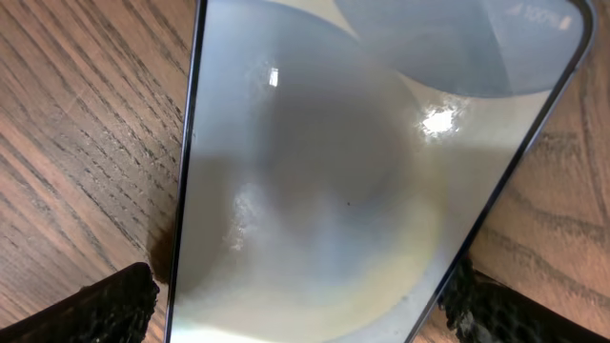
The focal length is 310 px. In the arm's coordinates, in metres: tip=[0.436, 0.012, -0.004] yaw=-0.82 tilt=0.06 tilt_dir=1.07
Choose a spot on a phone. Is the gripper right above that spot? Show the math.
Phone: at (369, 104)
Where the gripper would land: (302, 281)
Offset right in the picture: about 0.015 m
Offset up in the picture: about 0.054 m
Picture right, in the arm's axes = (cos(yaw), sin(yaw)) = (cos(-0.82), sin(-0.82)) = (0.682, -0.731)
Picture up, in the arm's axes = (-sin(yaw), cos(yaw)) = (0.731, 0.682)
Move = offset right * picture right + offset up * picture up = 0.015 * (0.682, -0.731) + 0.054 * (0.731, 0.682) = (0.050, 0.026) m
Target = tip + move = (0.436, 0.012) + (0.050, 0.026) = (0.486, 0.038) m
Distance to move = sqrt(0.050^2 + 0.026^2) = 0.056 m
Lined up (within 0.02 m)? 0.056 >= 0.02, so no
